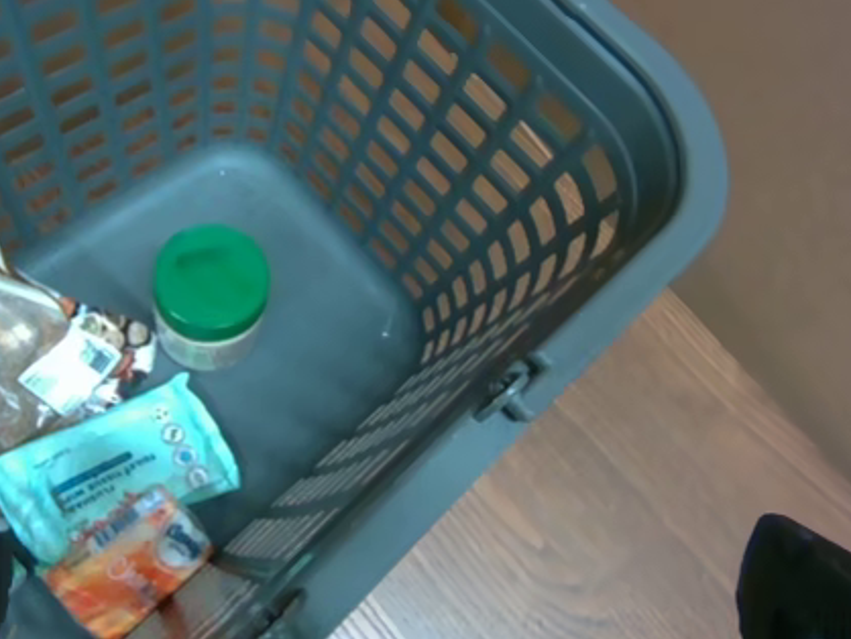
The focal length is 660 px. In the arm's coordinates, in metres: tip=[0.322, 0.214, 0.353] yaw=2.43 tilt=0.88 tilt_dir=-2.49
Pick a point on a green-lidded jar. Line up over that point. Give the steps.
Green-lidded jar: pixel (208, 279)
Where the gripper would land: (224, 584)
Offset right in the picture ≈ -0.021 m
Offset up in the picture ≈ 0.163 m
Picture right, in the arm's axes = (cos(yaw), sin(yaw)) = (cos(2.43), sin(2.43)) = (-0.757, 0.653)
Picture up, in the arm's axes = (-sin(yaw), cos(yaw)) = (-0.653, -0.757)
Move = offset right × picture right + offset up × picture up = -0.021 × (-0.757, 0.653) + 0.163 × (-0.653, -0.757) = (-0.091, -0.137) m
Goal = tip + move = (0.322, 0.214) + (-0.091, -0.137) = (0.231, 0.077) m
Length of the move = √((-0.091)² + (-0.137)²) = 0.164 m
Already lined up (within 0.02 m)? 0.164 ≥ 0.02, so no
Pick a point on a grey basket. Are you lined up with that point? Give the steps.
Grey basket: pixel (597, 139)
Where the gripper would land: (224, 584)
Offset right in the picture ≈ 0.138 m
Offset up in the picture ≈ 0.184 m
Picture right, in the arm's axes = (cos(yaw), sin(yaw)) = (cos(2.43), sin(2.43)) = (-0.757, 0.653)
Picture up, in the arm's axes = (-sin(yaw), cos(yaw)) = (-0.653, -0.757)
Move = offset right × picture right + offset up × picture up = 0.138 × (-0.757, 0.653) + 0.184 × (-0.653, -0.757) = (-0.225, -0.049) m
Goal = tip + move = (0.322, 0.214) + (-0.225, -0.049) = (0.097, 0.165) m
Length of the move = √((-0.225)² + (-0.049)²) = 0.230 m
Lined up (within 0.02 m)? 0.230 ≥ 0.02, so no
